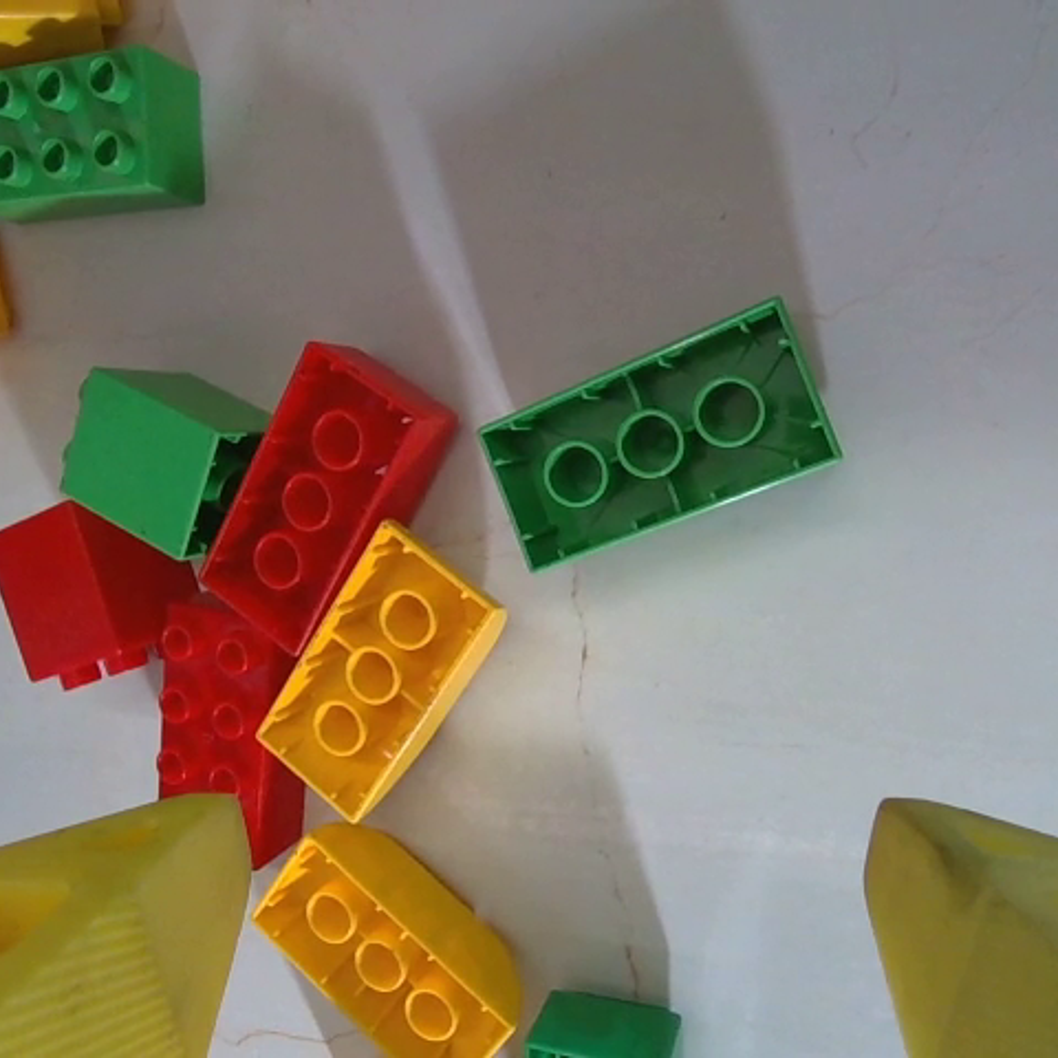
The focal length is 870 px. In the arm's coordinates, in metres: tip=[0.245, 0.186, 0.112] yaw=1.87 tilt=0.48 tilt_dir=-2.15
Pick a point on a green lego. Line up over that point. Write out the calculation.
Green lego: at (715, 417)
Where the gripper would land: (703, 641)
Gap right in the picture: about 0.004 m
Gap up in the picture: about 0.047 m
Picture right, in the arm's axes = (cos(yaw), sin(yaw)) = (cos(1.87), sin(1.87)) = (-0.295, 0.956)
Picture up, in the arm's axes = (-sin(yaw), cos(yaw)) = (-0.956, -0.295)
Move = gap right * picture right + gap up * picture up = 0.004 * (-0.295, 0.956) + 0.047 * (-0.956, -0.295) = (-0.046, -0.010) m
Goal = tip + move = (0.245, 0.186) + (-0.046, -0.010) = (0.199, 0.176) m
Distance to move = sqrt((-0.046)^2 + (-0.010)^2) = 0.047 m
Already lined up (within 0.02 m)? 0.047 >= 0.02, so no
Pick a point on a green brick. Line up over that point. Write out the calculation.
Green brick: at (93, 133)
Where the gripper would land: (703, 641)
Gap right in the picture: about -0.141 m
Gap up in the picture: about 0.115 m
Picture right, in the arm's axes = (cos(yaw), sin(yaw)) = (cos(1.87), sin(1.87)) = (-0.295, 0.956)
Picture up, in the arm's axes = (-sin(yaw), cos(yaw)) = (-0.956, -0.295)
Move = gap right * picture right + gap up * picture up = -0.141 * (-0.295, 0.956) + 0.115 * (-0.956, -0.295) = (-0.068, -0.169) m
Goal = tip + move = (0.245, 0.186) + (-0.068, -0.169) = (0.177, 0.017) m
Distance to move = sqrt((-0.068)^2 + (-0.169)^2) = 0.182 m
Already lined up (within 0.02 m)? 0.182 >= 0.02, so no
